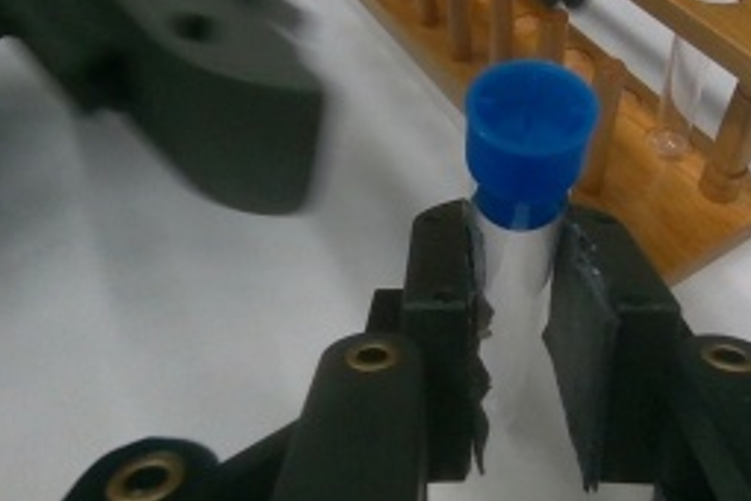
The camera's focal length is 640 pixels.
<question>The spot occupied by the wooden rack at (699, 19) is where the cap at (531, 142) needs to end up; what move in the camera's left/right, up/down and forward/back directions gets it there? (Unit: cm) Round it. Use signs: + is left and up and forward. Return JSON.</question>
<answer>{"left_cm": -6, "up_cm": 5, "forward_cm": 12}</answer>
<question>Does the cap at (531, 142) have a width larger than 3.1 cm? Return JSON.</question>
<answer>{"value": false}</answer>
